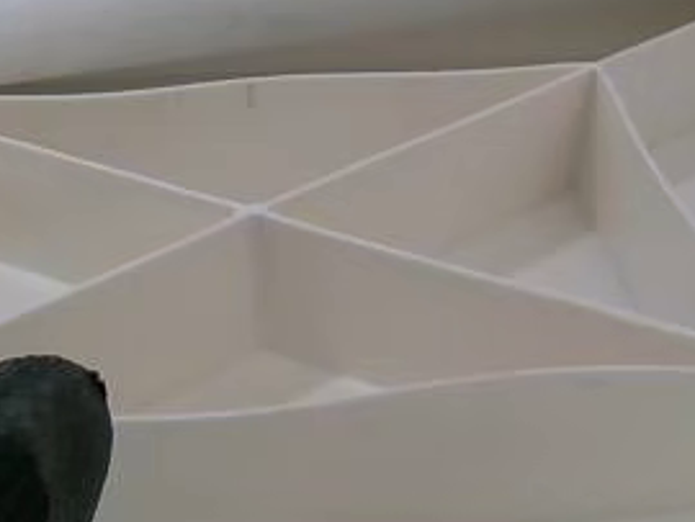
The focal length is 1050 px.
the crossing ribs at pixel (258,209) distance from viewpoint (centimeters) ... 20.3
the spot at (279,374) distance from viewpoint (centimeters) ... 20.8
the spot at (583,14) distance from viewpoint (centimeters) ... 28.7
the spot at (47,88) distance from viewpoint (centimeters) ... 28.7
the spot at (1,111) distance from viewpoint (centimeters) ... 24.2
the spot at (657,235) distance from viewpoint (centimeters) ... 22.3
